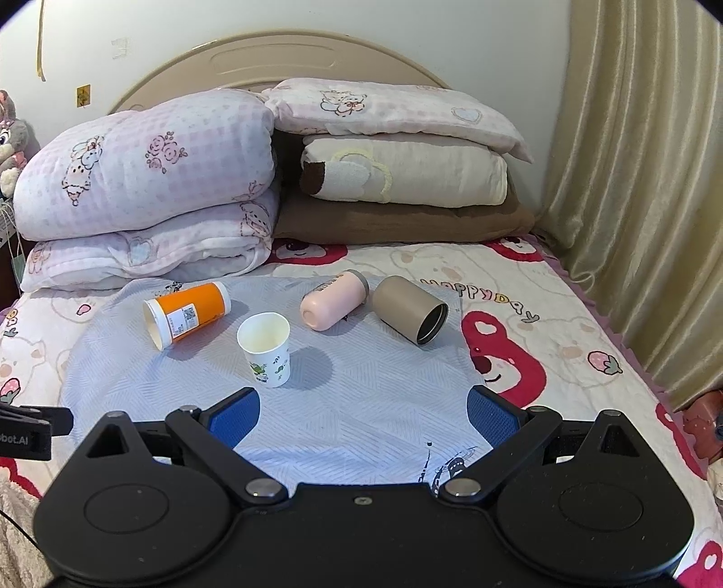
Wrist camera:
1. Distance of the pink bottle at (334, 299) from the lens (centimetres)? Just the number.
50.7
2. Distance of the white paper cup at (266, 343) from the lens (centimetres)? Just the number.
40.0
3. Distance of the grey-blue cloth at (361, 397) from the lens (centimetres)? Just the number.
43.0
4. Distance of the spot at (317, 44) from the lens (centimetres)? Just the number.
77.8
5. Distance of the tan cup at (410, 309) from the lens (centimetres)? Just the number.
48.8
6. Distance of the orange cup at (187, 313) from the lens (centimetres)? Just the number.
45.2
